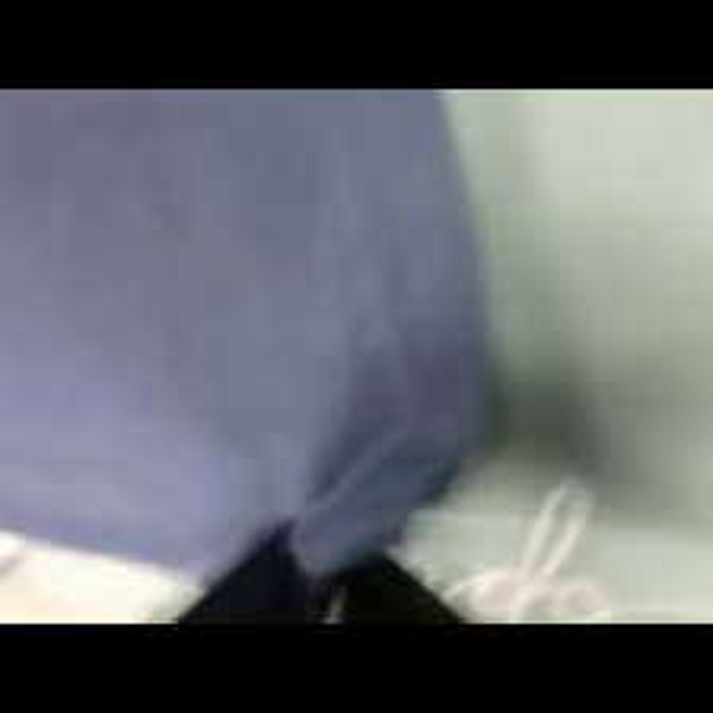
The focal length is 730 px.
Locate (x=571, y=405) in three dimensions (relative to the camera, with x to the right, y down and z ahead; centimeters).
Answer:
(5.2, 0.2, 14.5)

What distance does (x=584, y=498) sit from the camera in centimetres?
15.7

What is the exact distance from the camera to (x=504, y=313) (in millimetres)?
141

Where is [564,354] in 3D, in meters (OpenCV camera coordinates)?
(0.048, -0.008, 0.139)

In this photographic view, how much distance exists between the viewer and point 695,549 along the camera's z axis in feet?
0.494

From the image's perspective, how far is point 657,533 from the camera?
0.153 meters

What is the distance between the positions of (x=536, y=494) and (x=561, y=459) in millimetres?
13

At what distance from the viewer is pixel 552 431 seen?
0.496 feet

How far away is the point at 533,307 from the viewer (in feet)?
0.447

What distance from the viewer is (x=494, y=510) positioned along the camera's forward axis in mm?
172

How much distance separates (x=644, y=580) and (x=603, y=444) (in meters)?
0.038

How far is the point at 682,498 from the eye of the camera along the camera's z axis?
145mm

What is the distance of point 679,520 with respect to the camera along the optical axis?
0.487ft

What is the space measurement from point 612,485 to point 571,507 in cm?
1.2

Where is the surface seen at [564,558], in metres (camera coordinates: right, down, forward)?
(0.059, 0.038, 0.170)

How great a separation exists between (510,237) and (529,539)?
7.6cm
